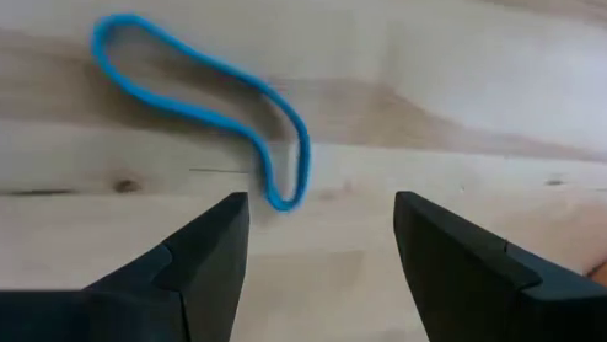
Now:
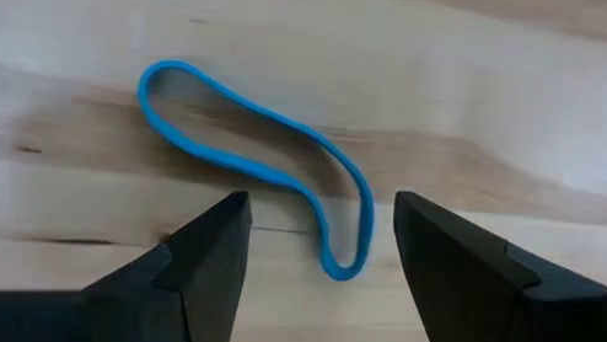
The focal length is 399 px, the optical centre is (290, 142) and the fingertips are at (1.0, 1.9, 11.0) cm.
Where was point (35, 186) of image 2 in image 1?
out of view
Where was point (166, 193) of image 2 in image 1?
[121, 142]
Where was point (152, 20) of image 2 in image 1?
out of view
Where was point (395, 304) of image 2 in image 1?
[328, 229]
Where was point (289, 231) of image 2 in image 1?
[234, 172]
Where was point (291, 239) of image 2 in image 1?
[237, 178]
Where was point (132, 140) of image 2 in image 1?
[84, 92]
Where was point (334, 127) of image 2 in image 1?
[274, 76]
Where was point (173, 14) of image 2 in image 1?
out of view
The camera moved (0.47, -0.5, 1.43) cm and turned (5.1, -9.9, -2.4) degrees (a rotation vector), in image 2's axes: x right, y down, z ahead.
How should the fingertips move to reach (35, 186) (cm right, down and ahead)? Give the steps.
Match in image 1: out of view, so can't triangulate
Estimated depth ≈ 9.7 cm
Right of the camera = (x − centre x) × depth ÷ focal length = (35 − 290) × 9.7 ÷ 399 = -6.2 cm
Down from the camera = (y − centre y) × depth ÷ focal length = (186 − 142) × 9.7 ÷ 399 = 1.1 cm
From the fingertips = (right, down, depth) − fingertips = (-6.2, 1.1, 9.7) − (1.0, 1.9, 11.0) = (-7.2, -0.8, -1.3) cm
Between the fingers? no
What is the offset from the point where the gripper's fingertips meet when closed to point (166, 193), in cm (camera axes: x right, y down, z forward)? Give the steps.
Match in image 1: (121, 142)
Lens distortion: small
Without the rotation = (121, 142) rotated by (-5.1, 9.9, 2.4) degrees = (197, 171)
Shift in x = 197 − 166 = 31 px
Pixels from centre = 197 − 290 = -93 px
Depth = (focal length × move right − pixels from centre × move ahead) ÷ shift = (399 × 0.47 − (-93) × 1.43) ÷ 31 = (187.53 − (-132.99)) ÷ 31 = 320.52 ÷ 31 = 10.3 cm
Right of the camera = (x − centre x) × depth ÷ focal length = (166 − 290) × 10.3 ÷ 399 = -3.2 cm
Down from the camera = (y − centre y) × depth ÷ focal length = (193 − 142) × 10.3 ÷ 399 = 1.3 cm
From the fingertips = (right, down, depth) − fingertips = (-3.2, 1.3, 10.3) − (1.0, 1.9, 11.0) = (-4.2, -0.6, -0.7) cm
Between the fingers? maybe
